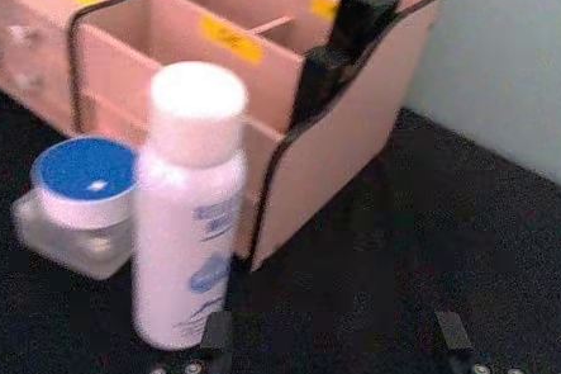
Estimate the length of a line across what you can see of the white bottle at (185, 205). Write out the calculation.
True span ≈ 4.2 cm
Endpoints: (134, 203), (240, 209)
Span in pixels = √((240 − 134)² + (209 − 203)²) = 106 px
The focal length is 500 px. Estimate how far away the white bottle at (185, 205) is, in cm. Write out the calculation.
Depth = focal length × true span / span in pixels = 500 × 4.2 / 106 = 19.8 cm
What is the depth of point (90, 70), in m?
0.322
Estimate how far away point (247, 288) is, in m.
0.294
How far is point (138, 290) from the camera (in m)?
0.237
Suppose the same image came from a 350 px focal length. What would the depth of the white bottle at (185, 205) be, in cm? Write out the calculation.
Depth = focal length × true span / span in pixels = 350 × 4.2 / 106 = 13.9 cm
